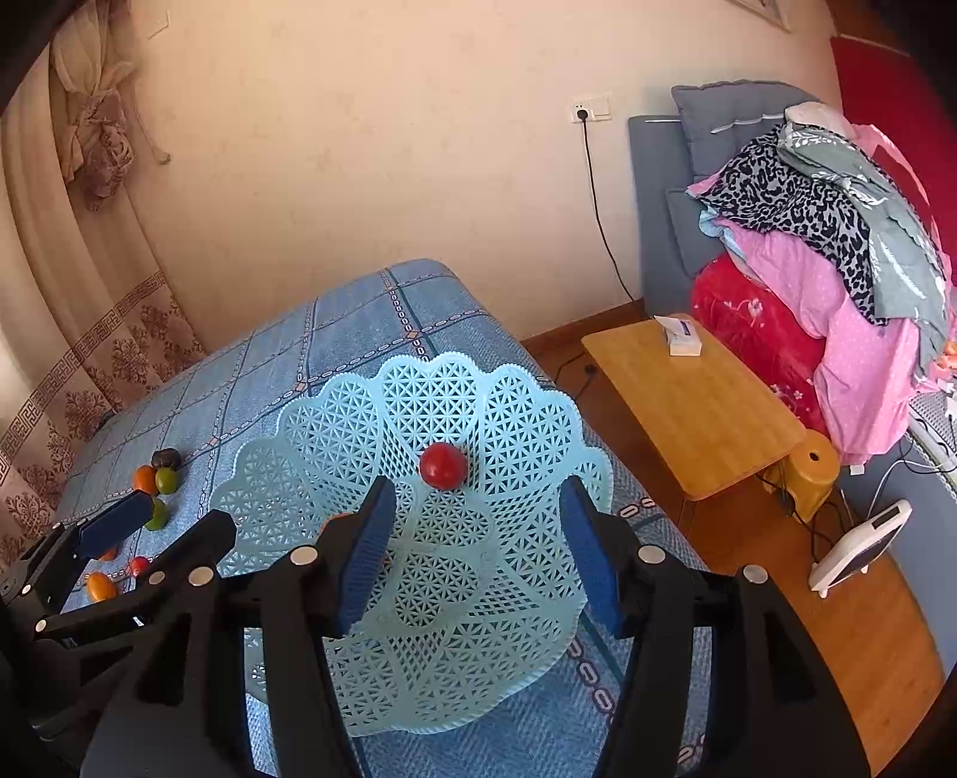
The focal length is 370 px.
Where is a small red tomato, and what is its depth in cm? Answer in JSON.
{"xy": [443, 465], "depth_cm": 20.6}
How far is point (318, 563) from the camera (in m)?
0.07
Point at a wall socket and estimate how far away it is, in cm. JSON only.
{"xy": [599, 106], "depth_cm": 95.8}
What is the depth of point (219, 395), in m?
0.40
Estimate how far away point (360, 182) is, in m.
0.96
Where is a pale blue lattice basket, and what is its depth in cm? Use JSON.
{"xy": [477, 601], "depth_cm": 16.2}
